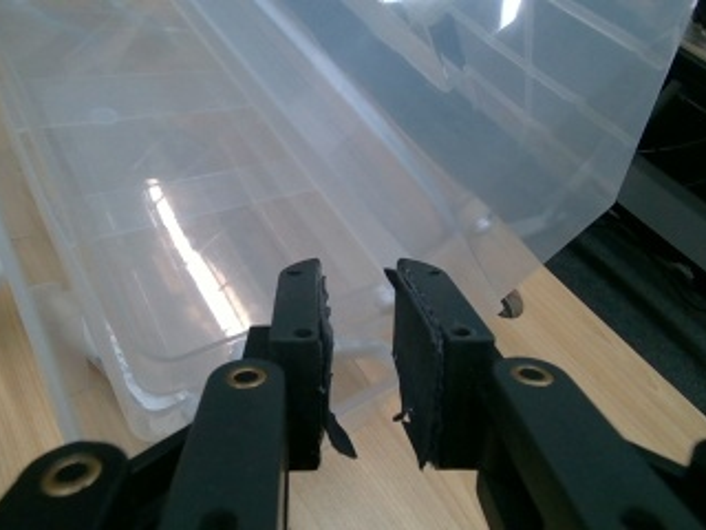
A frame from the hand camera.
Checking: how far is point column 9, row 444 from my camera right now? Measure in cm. 22.6 cm
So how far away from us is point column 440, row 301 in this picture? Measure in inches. 3.5 in
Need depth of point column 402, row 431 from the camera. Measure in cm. 31.3 cm
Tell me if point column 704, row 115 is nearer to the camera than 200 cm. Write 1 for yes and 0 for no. 1
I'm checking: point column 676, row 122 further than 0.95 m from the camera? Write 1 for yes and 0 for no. 1
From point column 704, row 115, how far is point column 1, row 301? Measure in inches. 73.8 in
